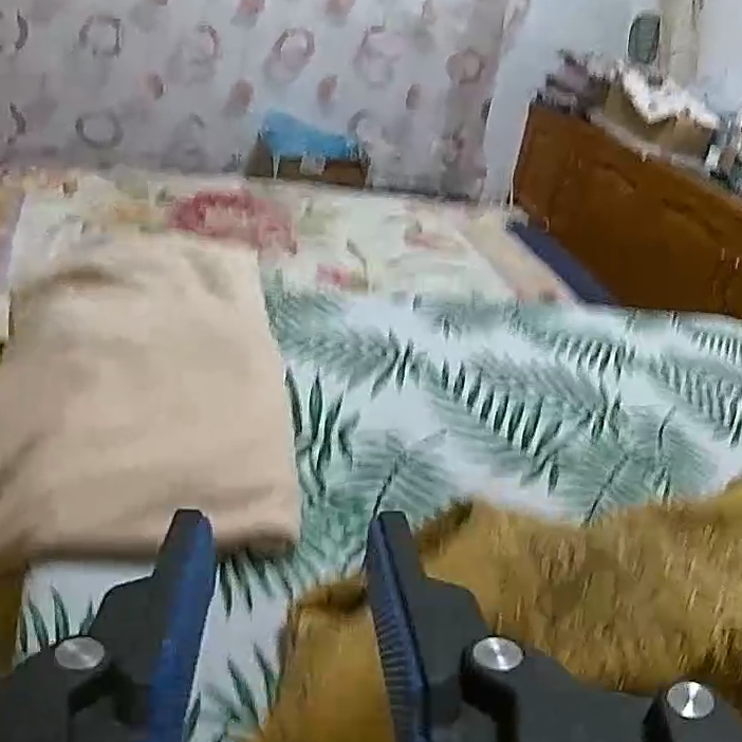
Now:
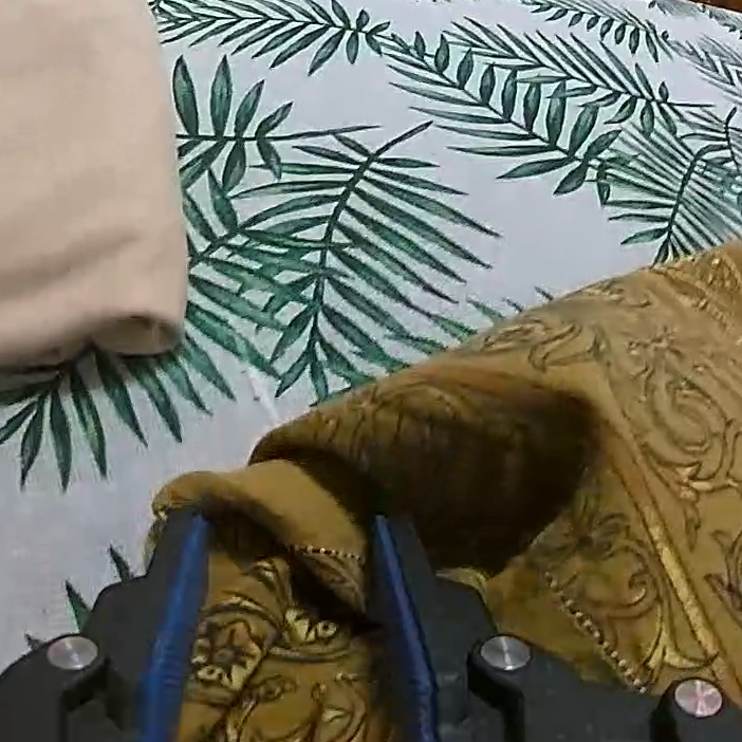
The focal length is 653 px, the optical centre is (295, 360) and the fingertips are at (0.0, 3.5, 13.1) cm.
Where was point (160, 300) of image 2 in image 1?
[287, 527]
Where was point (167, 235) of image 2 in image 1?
[291, 488]
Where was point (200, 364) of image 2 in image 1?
[306, 565]
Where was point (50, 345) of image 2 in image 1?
[225, 541]
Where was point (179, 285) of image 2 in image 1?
[297, 519]
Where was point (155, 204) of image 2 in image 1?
[284, 468]
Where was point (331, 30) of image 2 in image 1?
[387, 357]
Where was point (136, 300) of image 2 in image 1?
[275, 525]
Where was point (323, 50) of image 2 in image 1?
[382, 373]
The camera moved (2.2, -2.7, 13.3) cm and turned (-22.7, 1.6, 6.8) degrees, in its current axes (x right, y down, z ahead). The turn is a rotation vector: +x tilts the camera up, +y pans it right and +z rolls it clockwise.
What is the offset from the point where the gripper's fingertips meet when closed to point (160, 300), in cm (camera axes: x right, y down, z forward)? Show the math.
Same point in image 1: (287, 527)
Lens distortion: small
Corrected for the turn = (287, 527) rotated by (22.7, -1.6, -6.8) degrees = (273, 266)
Parallax in x = 273 - 160 = 113 px
Pixels from centre = 273 - 295 = -22 px
Depth = (focal length * move right - pixels from centre * move ahead) / parallax = (653 * 2.2 - (-22) * 13.3) / 113 = (1436.6 - (-292.6)) / 113 = 1729.2 / 113 = 15.3 cm
Right of the camera = (x - centre x) * depth / focal length = (160 - 295) * 15.3 / 653 = -3.2 cm
Down from the camera = (y - centre y) * depth / focal length = (300 - 360) * 15.3 / 653 = -1.4 cm
Offset = (right, down, depth) - fingertips = (-3.2, -1.4, 15.3) - (0.0, 3.5, 13.1) = (-3.2, -4.9, 2.2) cm
Between the fingers? no
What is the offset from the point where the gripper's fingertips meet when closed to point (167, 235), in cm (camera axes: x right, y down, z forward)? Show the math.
Same point in image 1: (291, 488)
Lens distortion: small
Corrected for the turn = (291, 488) rotated by (22.7, -1.6, -6.8) degrees = (272, 227)
Parallax in x = 272 - 167 = 105 px
Pixels from centre = 272 - 295 = -23 px
Depth = (focal length * move right - pixels from centre * move ahead) / parallax = (653 * 2.2 - (-23) * 13.3) / 105 = (1436.6 - (-305.9)) / 105 = 1742.5 / 105 = 16.6 cm
Right of the camera ~ -3.4 cm
Down from the camera ~ -3.3 cm
Offset = (right, down, depth) - fingertips = (-3.4, -3.3, 16.6) - (0.0, 3.5, 13.1) = (-3.4, -6.8, 3.5) cm
Between the fingers? no
